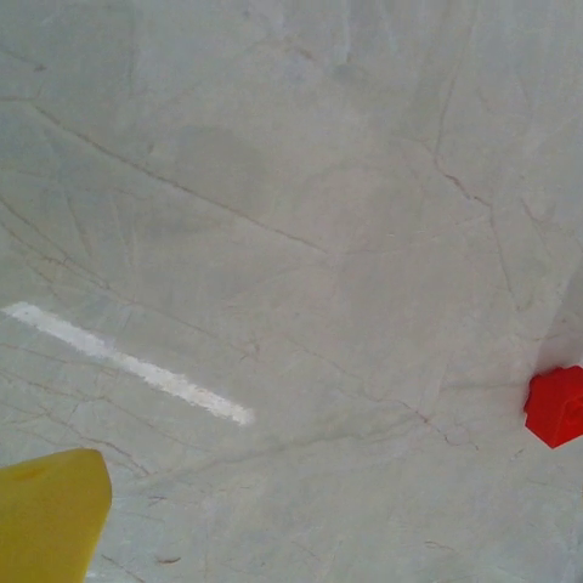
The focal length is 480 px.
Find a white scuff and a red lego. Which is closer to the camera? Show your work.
White scuff: at (162, 379), depth ≈ 15.3 cm
Red lego: at (561, 407), depth ≈ 23.6 cm
Comparison: 15.3 < 23.6
Closer to the camera: white scuff
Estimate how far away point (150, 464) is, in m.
0.17
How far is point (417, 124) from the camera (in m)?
0.16
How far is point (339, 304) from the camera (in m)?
0.17
